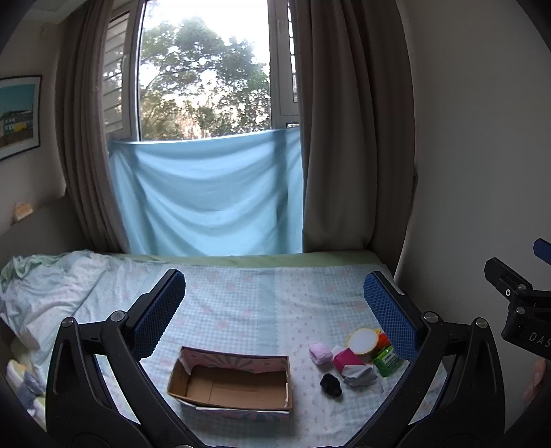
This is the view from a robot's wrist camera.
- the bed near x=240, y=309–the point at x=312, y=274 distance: 36 centimetres
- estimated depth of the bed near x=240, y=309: 76 centimetres
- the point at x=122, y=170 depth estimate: 112 centimetres
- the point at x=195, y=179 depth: 116 centimetres
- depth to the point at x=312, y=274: 92 centimetres
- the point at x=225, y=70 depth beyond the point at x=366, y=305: 27 centimetres
